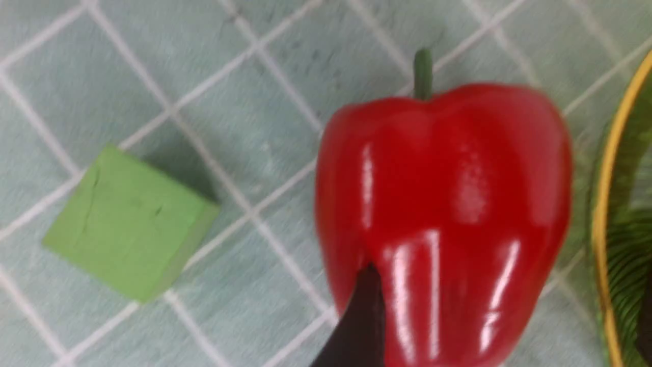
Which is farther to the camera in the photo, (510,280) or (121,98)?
(121,98)

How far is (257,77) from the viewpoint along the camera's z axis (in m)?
0.18

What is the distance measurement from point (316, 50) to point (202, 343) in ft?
0.39

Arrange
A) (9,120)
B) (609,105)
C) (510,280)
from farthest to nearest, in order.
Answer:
(609,105)
(9,120)
(510,280)

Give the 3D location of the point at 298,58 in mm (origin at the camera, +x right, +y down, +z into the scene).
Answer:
(-15, -53, 184)

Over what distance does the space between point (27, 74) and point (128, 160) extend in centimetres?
6.8

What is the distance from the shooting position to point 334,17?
7.36 inches

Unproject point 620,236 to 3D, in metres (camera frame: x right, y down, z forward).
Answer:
(0.111, 0.018, 0.181)

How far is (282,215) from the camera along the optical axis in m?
0.18

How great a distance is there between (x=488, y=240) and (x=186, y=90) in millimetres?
123

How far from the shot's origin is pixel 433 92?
0.19 meters

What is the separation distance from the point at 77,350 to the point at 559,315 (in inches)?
7.26

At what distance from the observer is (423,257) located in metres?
0.12

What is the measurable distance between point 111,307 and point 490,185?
13.6 centimetres

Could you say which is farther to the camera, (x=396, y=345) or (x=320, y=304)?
(x=320, y=304)

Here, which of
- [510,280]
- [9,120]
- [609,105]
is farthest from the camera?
[609,105]

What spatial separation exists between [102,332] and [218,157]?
75 mm

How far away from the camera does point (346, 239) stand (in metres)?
0.13

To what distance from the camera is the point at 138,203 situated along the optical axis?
13.9 cm

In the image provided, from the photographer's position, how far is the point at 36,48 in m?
0.17

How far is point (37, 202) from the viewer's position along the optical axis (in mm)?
167

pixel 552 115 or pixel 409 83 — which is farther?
pixel 409 83

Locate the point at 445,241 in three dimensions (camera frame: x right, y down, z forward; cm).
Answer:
(2.9, 1.3, 12.1)
